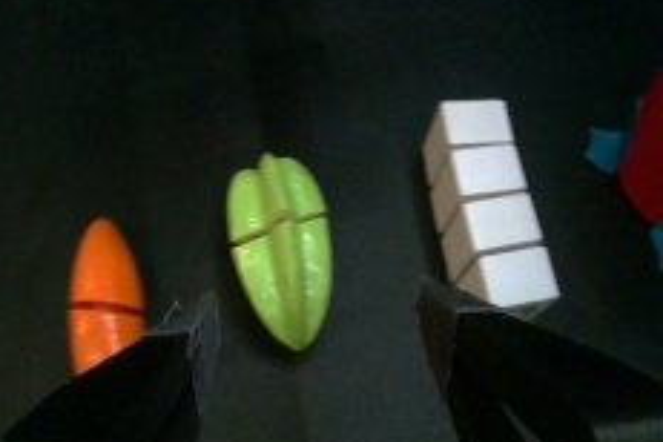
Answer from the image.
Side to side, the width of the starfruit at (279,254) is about 4.8 cm.
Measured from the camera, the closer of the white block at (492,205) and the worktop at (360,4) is the white block.
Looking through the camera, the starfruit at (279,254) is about 21.5 cm away.
